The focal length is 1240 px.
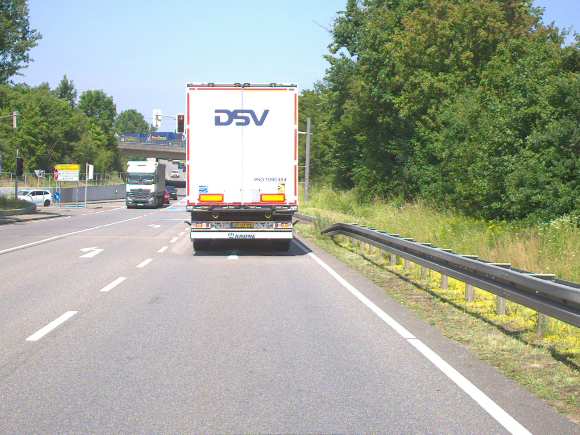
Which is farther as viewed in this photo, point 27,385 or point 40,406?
point 27,385

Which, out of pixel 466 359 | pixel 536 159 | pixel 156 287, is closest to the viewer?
pixel 466 359

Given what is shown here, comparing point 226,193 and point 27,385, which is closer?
point 27,385

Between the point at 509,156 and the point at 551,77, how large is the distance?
7.98 feet

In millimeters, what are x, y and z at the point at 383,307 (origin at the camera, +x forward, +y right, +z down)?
(16372, 1227, 1175)

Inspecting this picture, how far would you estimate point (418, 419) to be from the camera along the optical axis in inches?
330

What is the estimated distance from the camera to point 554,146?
1144 inches

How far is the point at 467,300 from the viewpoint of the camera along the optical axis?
16873mm

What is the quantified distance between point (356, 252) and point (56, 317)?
1554 centimetres

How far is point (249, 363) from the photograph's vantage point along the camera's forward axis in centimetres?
1088

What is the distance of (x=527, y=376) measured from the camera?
10.1m

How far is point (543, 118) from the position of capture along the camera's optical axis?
3066 centimetres

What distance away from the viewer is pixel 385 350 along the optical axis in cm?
1193

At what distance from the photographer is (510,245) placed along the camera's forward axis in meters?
26.6

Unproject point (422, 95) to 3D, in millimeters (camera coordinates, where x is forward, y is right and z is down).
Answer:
(47250, 5041, -4586)

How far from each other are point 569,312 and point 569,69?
789 inches

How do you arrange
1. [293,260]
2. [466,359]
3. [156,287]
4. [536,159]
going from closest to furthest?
1. [466,359]
2. [156,287]
3. [293,260]
4. [536,159]

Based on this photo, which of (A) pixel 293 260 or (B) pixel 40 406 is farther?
(A) pixel 293 260

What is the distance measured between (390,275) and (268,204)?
21.1 feet

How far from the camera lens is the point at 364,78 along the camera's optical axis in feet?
194

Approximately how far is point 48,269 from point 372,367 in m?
13.1

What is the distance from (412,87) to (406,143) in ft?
15.8

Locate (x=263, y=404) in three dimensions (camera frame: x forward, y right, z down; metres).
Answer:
(8.82, -0.19, 1.32)
